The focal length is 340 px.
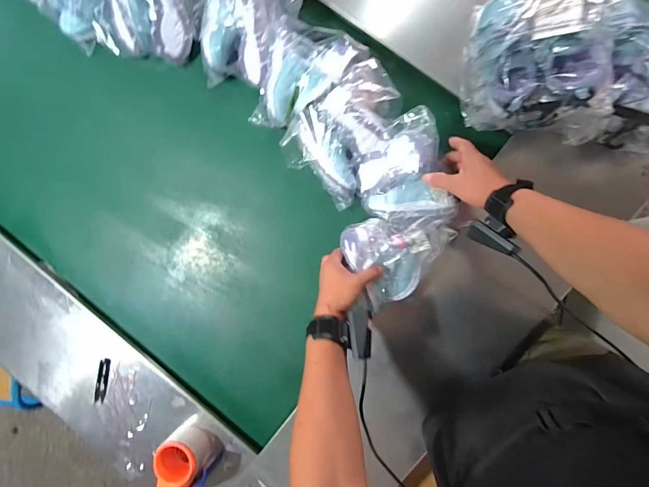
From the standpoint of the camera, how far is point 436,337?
628 millimetres

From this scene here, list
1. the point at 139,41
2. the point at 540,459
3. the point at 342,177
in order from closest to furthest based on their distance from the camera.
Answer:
the point at 540,459 → the point at 342,177 → the point at 139,41

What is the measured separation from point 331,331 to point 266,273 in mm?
307

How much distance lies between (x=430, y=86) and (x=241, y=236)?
0.47 m

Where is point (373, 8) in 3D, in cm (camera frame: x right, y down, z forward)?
(9.9, -47.6, 71.9)

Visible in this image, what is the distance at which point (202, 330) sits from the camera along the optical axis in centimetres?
73.1

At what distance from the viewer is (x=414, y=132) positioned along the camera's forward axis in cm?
57.6

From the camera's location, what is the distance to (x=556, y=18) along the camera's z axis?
463 mm

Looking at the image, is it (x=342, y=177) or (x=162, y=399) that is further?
(x=162, y=399)

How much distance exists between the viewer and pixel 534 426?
1.241 ft

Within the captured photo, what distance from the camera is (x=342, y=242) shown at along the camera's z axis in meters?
0.59

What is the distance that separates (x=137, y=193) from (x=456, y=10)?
76.2 cm

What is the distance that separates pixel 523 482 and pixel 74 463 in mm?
2009

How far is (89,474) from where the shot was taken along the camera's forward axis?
1.55 meters

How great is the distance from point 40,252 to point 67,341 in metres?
0.22

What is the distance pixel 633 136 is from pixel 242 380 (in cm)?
80.2

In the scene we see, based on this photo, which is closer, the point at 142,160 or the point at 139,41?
the point at 139,41

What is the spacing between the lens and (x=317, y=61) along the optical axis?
627 mm

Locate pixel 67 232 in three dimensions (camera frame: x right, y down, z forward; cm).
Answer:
(-59.9, -2.4, 80.1)

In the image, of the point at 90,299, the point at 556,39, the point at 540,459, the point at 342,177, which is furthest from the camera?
the point at 90,299

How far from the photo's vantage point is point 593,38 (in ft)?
1.44

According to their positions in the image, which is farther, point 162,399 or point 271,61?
point 162,399

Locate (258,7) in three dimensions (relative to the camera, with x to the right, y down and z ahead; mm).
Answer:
(-116, -412, 618)
